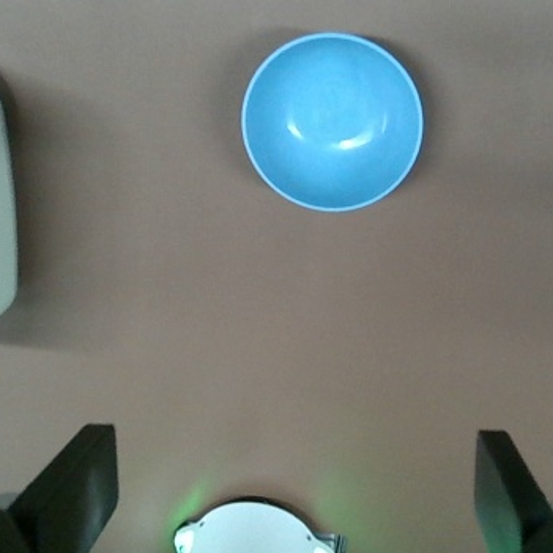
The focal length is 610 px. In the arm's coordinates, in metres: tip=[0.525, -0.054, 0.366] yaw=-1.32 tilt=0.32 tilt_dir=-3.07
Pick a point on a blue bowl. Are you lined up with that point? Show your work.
Blue bowl: at (333, 107)
Where the gripper would land: (347, 133)
Offset right in the image ≈ -0.010 m
Offset up in the image ≈ 0.020 m
Image right, in the arm's axes = (cos(yaw), sin(yaw)) = (cos(-1.32), sin(-1.32)) = (0.248, -0.969)
Image up, in the arm's axes = (-sin(yaw), cos(yaw)) = (0.969, 0.248)
Move = offset right × image right + offset up × image up = -0.010 × (0.248, -0.969) + 0.020 × (0.969, 0.248) = (0.017, 0.015) m
New position = tip + move = (0.525, -0.054) + (0.017, 0.015) = (0.542, -0.039) m
Length of the move = √(0.017² + 0.015²) = 0.023 m
Lined up (within 0.02 m)? 0.023 ≥ 0.02, so no
